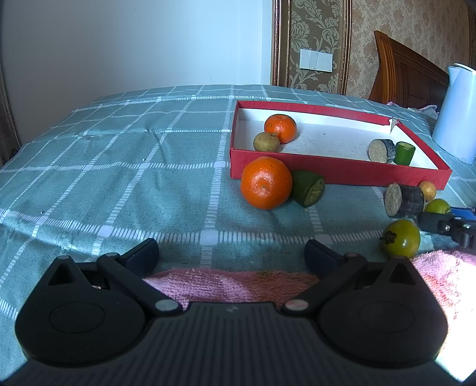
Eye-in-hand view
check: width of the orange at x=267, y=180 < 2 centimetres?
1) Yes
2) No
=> 2
